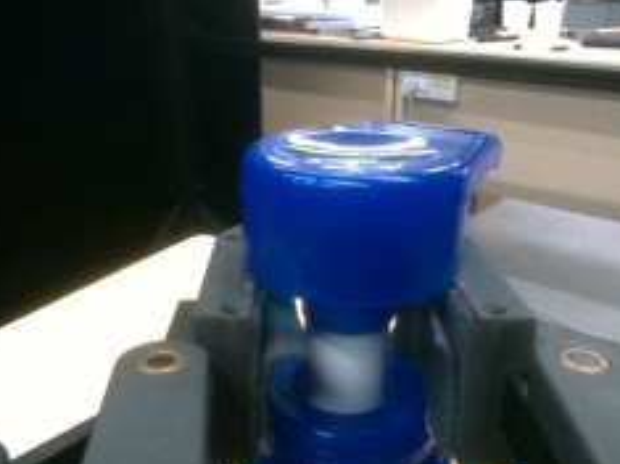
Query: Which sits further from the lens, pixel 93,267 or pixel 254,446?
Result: pixel 93,267
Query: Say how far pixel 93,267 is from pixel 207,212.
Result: approximately 0.36 metres
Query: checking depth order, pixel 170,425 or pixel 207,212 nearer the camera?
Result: pixel 170,425
